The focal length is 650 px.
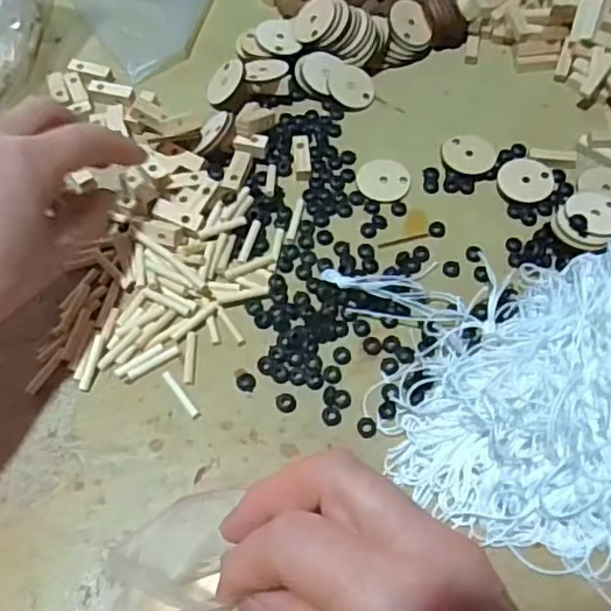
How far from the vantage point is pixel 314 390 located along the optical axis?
1.156ft

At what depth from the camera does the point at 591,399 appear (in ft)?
1.06

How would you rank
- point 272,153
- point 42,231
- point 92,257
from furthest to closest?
point 272,153
point 92,257
point 42,231

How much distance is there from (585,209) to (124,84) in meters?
0.32

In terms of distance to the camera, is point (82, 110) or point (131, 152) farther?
point (82, 110)

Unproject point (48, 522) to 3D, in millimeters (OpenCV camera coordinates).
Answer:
(-127, 107, 320)

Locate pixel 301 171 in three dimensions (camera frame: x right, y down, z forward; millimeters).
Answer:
(-3, -86, 420)

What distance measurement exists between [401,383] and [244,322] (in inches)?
3.73

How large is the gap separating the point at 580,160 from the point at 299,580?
1.143 feet

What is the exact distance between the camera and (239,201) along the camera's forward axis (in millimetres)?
401

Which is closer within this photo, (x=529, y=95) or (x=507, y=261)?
(x=507, y=261)

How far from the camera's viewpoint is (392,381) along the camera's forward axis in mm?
351

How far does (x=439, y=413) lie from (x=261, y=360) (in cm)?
10.0

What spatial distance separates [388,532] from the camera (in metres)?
0.20

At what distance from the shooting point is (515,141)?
0.43 m

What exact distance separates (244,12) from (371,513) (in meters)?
0.43

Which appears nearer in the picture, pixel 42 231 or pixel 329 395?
pixel 42 231

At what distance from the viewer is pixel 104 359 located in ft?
1.17

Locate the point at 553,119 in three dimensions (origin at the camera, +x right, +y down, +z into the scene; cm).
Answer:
(16.9, -12.7, 44.3)

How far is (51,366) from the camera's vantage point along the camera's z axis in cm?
35.7

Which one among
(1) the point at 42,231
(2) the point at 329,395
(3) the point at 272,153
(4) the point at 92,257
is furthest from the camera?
(3) the point at 272,153

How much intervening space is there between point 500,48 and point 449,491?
12.94 inches

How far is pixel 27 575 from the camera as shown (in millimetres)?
309
